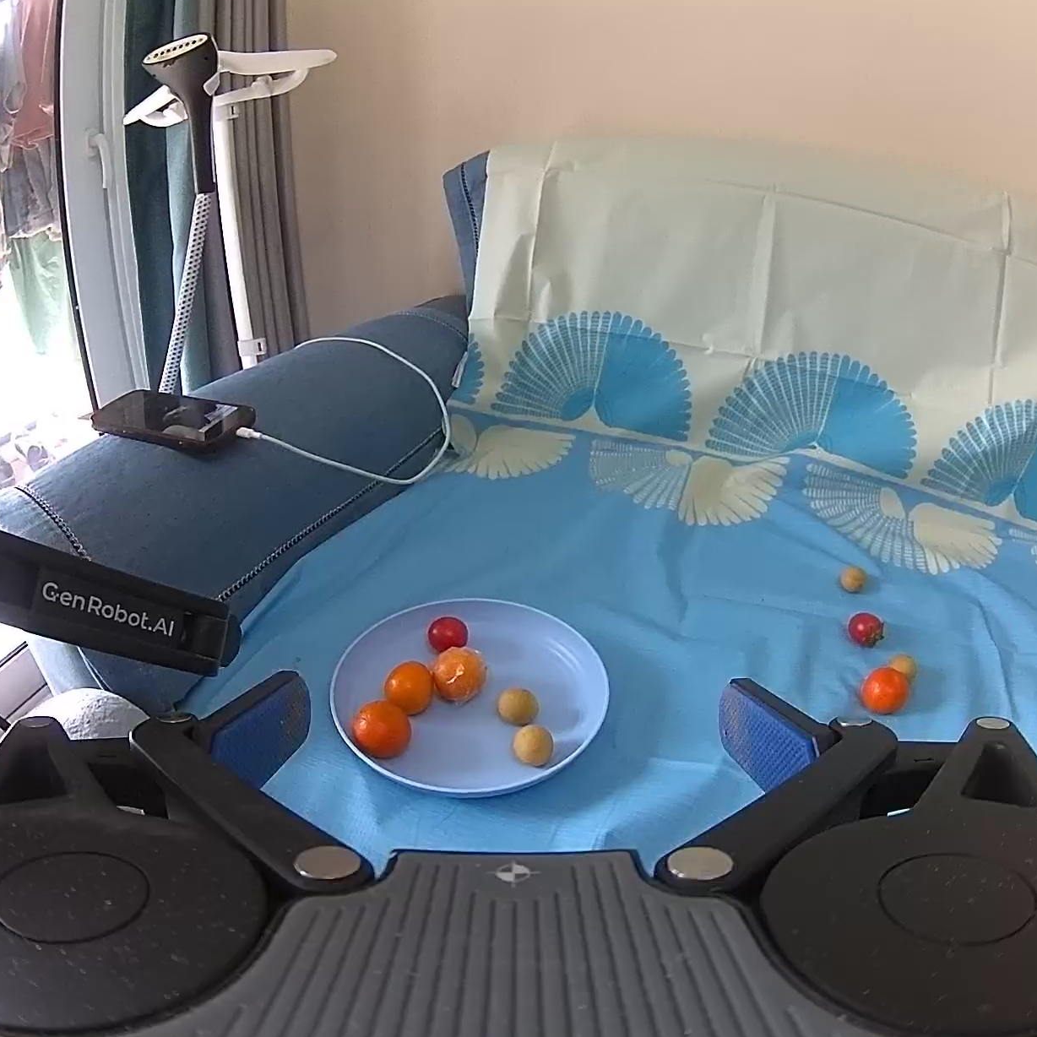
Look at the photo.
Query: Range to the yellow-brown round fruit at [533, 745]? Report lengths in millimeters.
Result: 391
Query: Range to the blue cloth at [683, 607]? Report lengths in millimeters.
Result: 553
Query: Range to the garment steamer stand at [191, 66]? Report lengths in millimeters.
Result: 615
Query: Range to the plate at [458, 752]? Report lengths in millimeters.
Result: 407
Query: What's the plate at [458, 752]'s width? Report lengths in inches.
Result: 7.7
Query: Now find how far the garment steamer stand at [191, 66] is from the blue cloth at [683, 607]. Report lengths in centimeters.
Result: 93.9
